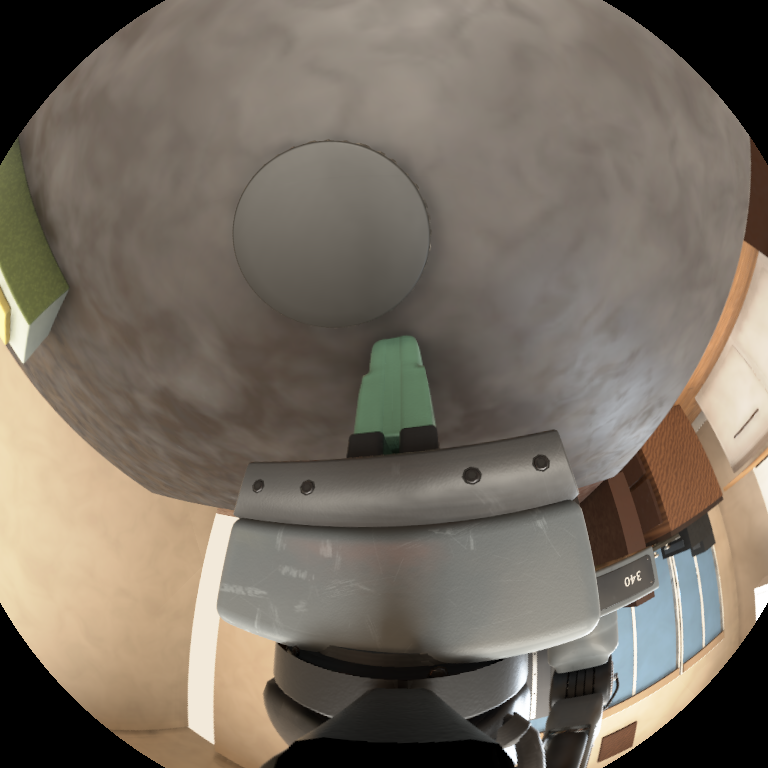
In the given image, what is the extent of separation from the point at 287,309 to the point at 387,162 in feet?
0.21

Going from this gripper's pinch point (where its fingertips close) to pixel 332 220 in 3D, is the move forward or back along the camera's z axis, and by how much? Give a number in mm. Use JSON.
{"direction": "back", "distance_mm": 61}

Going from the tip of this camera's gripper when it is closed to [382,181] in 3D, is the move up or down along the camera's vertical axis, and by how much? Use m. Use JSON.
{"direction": "up", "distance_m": 0.050}

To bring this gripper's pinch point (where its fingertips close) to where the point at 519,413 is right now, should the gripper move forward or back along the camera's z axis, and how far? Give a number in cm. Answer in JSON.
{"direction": "forward", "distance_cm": 2.4}

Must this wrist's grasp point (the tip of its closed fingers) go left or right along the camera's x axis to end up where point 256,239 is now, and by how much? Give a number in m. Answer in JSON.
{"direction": "left", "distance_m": 0.052}

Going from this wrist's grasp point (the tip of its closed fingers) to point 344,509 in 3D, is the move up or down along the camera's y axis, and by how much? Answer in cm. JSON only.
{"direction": "down", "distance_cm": 3.9}

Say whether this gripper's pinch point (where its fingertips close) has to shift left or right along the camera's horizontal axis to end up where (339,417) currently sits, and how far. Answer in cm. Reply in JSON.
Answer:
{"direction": "left", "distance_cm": 3.6}

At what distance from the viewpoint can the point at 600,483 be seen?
1.04 m

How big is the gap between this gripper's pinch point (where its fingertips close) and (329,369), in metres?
0.04

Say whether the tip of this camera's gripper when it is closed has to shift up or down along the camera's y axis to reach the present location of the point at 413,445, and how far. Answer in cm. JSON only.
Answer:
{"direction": "down", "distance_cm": 2.6}

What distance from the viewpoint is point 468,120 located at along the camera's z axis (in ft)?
0.17

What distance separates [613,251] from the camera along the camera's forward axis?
76 mm

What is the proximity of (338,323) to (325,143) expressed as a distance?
0.211 feet

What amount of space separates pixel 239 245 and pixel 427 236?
2.50 inches

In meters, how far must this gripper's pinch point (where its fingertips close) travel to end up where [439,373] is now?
0.02

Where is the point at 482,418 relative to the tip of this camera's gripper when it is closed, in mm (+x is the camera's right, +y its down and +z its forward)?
(53, 30, 28)

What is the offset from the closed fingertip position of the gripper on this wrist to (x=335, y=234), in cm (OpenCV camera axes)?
(-2.4, -3.9, -5.7)

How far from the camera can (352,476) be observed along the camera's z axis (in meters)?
0.07

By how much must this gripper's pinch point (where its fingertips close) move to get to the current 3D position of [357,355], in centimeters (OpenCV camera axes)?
(-2.1, -0.6, -0.5)

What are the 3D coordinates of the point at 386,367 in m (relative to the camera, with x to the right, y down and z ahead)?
(0.001, -0.006, 0.104)
